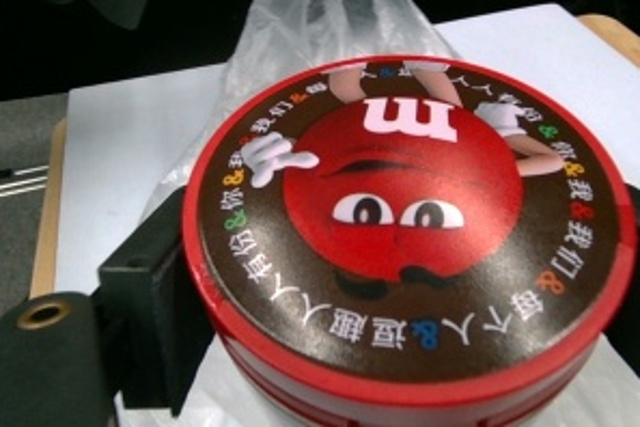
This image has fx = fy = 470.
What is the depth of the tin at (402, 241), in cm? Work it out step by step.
Actual size: about 6.5 cm
Opposite edges: (186, 241), (634, 241)
Size in pixels = 634 - 186 = 448 px
Distance = focal length * actual size / size in pixels = 470 * 6.5 / 448 = 6.8 cm
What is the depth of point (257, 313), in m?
0.060
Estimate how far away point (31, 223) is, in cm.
111.0
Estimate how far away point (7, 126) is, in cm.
135.9
